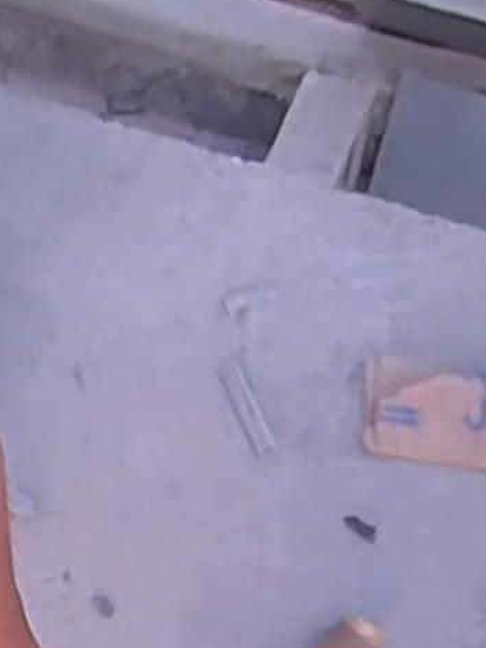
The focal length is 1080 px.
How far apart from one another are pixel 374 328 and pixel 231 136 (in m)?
1.13

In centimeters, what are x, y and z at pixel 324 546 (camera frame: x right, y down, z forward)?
(5.7, 15.5, 74.2)

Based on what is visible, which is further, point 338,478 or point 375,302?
point 375,302

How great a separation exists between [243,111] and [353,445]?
1.19 m

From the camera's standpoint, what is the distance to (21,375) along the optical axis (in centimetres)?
81.1

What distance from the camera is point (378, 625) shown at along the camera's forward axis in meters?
0.71

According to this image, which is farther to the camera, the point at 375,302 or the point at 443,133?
the point at 443,133

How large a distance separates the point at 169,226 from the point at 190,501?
0.25 m

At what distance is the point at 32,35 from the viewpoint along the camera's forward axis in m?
1.96

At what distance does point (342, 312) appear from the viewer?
0.86 m

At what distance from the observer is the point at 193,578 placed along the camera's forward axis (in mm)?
724

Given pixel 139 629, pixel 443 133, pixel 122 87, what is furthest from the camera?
pixel 122 87

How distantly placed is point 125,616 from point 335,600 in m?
0.14

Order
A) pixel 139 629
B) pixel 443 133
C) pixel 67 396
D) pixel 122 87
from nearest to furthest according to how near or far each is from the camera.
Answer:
pixel 139 629 < pixel 67 396 < pixel 443 133 < pixel 122 87

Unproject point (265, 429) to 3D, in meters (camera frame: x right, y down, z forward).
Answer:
(0.016, 0.079, 0.796)

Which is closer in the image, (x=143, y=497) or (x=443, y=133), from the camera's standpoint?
(x=143, y=497)

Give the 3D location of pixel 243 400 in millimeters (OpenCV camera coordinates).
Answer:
(0, 58, 810)

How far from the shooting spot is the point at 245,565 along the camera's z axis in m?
0.73

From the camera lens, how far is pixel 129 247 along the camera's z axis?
89.1 cm

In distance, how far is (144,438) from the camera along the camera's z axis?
78.6 centimetres

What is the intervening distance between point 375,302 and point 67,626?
1.178ft

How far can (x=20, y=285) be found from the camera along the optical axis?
86.9cm

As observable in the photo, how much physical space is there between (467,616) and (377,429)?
0.15 m
